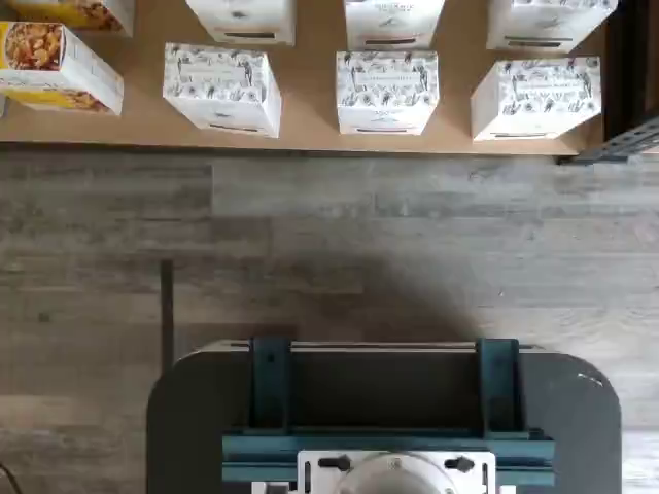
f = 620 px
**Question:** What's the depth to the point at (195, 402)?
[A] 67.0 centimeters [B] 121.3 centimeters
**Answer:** A

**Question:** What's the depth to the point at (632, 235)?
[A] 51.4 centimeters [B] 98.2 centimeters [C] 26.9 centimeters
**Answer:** B

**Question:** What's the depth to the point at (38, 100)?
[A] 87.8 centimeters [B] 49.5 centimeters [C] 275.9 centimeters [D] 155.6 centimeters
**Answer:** A

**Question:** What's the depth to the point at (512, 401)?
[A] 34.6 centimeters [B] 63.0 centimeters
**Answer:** B

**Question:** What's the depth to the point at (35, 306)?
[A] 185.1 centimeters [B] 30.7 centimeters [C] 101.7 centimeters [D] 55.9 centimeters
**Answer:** C

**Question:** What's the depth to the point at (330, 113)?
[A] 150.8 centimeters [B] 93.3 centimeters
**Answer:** B

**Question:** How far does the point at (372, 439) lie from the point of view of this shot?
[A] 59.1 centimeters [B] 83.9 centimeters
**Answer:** A

